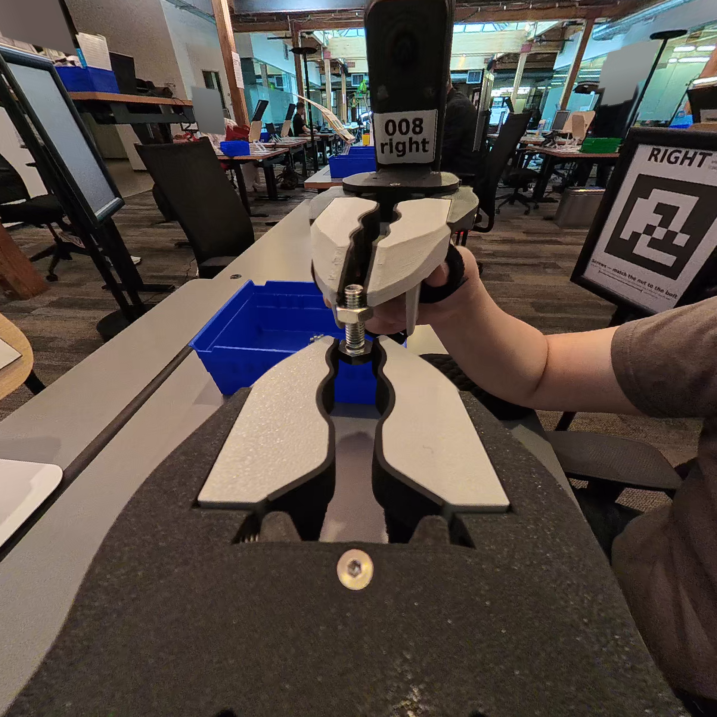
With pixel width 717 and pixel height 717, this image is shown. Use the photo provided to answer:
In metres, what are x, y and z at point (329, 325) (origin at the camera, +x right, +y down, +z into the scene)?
(-0.056, -0.065, 0.585)

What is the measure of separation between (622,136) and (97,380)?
595.3 centimetres

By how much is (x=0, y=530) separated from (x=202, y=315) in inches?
17.51

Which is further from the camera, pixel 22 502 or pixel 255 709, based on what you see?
pixel 22 502

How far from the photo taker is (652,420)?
1.325 metres

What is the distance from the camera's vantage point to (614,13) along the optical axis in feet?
16.038

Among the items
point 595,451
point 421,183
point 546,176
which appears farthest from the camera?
point 546,176

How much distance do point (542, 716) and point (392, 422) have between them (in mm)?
55

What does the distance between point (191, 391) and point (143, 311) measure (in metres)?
0.676

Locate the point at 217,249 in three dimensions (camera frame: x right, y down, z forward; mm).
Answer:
(-623, -480, 1325)

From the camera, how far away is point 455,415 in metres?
0.086

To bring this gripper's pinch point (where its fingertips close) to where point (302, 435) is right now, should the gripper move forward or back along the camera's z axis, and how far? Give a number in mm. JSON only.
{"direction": "back", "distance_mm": 66}

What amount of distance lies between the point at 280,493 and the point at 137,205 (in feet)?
20.357

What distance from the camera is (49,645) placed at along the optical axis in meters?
0.241

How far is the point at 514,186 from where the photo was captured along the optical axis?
13.787ft

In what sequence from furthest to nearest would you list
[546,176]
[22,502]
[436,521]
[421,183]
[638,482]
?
1. [546,176]
2. [638,482]
3. [22,502]
4. [421,183]
5. [436,521]

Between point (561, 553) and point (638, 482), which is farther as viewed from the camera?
point (638, 482)

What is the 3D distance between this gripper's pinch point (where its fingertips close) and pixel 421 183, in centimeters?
10.5

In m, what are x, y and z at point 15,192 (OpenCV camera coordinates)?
(-2.700, -1.302, 2.366)

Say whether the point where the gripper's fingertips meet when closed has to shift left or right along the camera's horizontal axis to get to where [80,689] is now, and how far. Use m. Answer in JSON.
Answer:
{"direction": "left", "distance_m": 0.034}

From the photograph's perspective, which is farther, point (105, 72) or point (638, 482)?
point (105, 72)

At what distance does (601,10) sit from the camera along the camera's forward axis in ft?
16.041

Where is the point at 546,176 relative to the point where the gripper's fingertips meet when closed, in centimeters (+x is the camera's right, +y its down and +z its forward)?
(259.7, -251.1, 400.9)

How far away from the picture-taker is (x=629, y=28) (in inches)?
194.00

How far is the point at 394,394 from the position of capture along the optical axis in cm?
9.4

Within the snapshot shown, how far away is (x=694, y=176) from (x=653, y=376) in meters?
0.467

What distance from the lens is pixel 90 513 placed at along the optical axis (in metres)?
0.323
